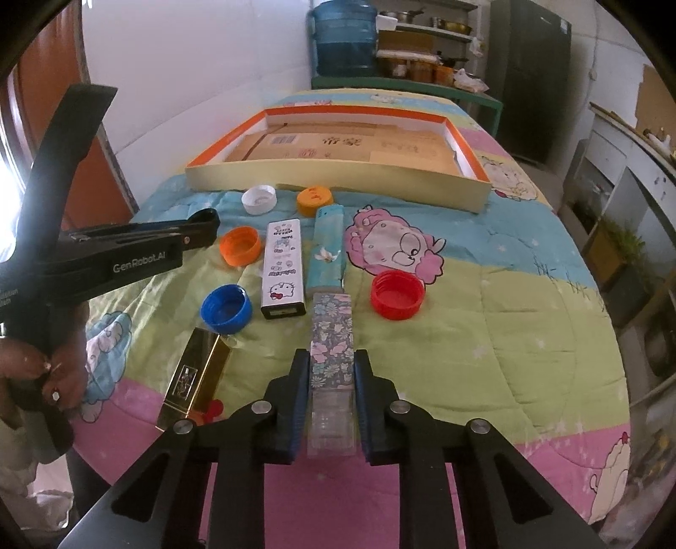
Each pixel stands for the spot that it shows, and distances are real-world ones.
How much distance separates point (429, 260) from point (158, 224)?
0.200m

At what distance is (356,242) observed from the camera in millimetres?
182

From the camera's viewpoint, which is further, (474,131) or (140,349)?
(474,131)

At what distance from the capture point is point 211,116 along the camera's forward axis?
0.343 meters

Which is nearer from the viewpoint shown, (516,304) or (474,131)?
(516,304)

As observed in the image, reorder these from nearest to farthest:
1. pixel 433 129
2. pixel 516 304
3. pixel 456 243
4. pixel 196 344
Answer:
pixel 196 344 → pixel 516 304 → pixel 456 243 → pixel 433 129

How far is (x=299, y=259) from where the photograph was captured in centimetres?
16.0

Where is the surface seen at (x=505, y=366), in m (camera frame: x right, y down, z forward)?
(0.097, 0.044, 0.119)

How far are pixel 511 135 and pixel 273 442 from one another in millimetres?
2321

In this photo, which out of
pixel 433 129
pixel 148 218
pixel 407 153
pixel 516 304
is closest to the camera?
pixel 516 304

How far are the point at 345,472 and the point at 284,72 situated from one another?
2.893ft

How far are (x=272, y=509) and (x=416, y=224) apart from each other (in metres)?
0.206

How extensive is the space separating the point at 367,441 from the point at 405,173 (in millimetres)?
195

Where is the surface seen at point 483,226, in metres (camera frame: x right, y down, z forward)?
(0.129, -0.054, 0.192)

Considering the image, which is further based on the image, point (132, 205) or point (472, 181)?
point (132, 205)

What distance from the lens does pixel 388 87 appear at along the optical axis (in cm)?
79.7

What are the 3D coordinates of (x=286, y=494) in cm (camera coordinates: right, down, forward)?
(-2.1, 9.2, 8.8)

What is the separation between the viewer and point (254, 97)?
0.460 metres

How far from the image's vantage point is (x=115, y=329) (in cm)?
14.1

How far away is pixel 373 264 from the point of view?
16.9 cm

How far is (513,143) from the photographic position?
4.798 feet

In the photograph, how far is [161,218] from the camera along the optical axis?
221 mm
